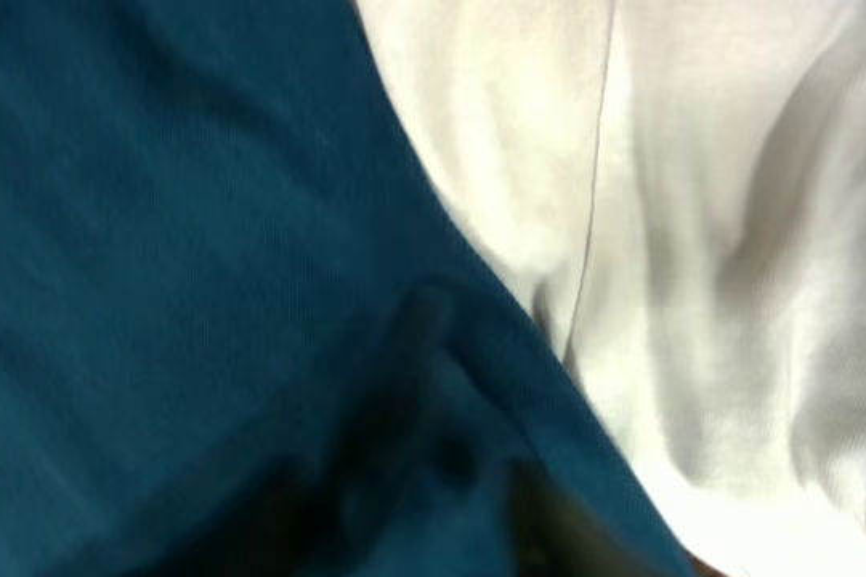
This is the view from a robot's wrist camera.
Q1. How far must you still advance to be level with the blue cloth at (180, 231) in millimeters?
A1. 67 mm

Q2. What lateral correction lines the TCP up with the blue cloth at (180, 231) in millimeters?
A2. 65 mm left

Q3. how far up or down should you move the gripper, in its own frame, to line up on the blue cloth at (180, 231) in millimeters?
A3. 25 mm up

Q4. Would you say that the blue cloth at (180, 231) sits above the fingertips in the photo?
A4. yes

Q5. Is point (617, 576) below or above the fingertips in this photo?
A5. below

